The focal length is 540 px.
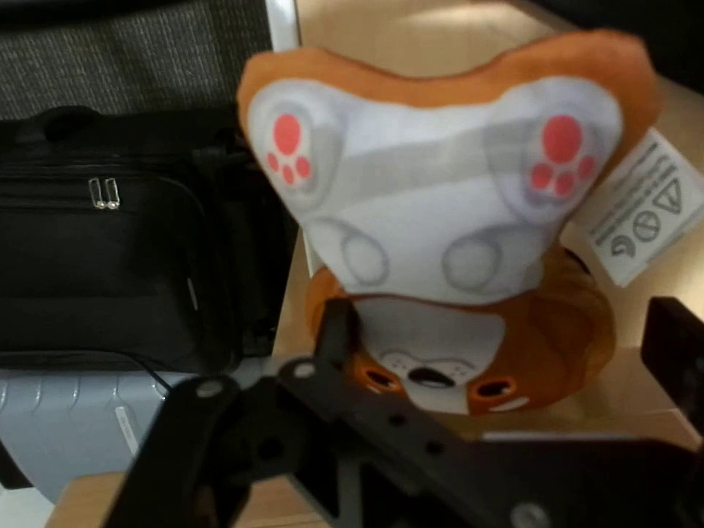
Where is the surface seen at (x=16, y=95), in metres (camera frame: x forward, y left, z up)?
(0.872, 0.507, 0.256)

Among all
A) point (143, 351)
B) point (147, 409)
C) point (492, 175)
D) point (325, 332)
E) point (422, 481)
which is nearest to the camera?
point (422, 481)

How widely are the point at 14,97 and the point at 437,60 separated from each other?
2.971 ft

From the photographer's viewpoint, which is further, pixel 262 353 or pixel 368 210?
pixel 262 353

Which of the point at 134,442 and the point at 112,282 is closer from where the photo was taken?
the point at 112,282

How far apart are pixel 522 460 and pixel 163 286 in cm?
73.8

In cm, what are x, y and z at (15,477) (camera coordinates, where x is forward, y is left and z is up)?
(117.5, 68.6, -44.0)

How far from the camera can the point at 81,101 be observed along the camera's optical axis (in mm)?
875

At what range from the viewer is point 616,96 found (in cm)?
10.3

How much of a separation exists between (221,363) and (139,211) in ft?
0.912

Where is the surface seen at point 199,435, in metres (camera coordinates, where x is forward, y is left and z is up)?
(0.096, 0.026, -0.030)

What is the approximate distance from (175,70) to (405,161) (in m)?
0.828

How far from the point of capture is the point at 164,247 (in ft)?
2.410

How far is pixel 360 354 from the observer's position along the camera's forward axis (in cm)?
16.5

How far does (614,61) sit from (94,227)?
0.730 metres

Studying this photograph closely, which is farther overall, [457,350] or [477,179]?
[457,350]

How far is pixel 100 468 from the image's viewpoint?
1.018 m

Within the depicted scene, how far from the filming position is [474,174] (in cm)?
11.2

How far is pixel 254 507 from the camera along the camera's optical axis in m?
0.170

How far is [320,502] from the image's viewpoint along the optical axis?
0.109 meters

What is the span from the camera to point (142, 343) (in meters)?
0.830

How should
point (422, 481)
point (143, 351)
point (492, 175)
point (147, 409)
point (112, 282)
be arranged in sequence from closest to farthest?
point (422, 481), point (492, 175), point (112, 282), point (143, 351), point (147, 409)

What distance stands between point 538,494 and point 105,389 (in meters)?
0.961
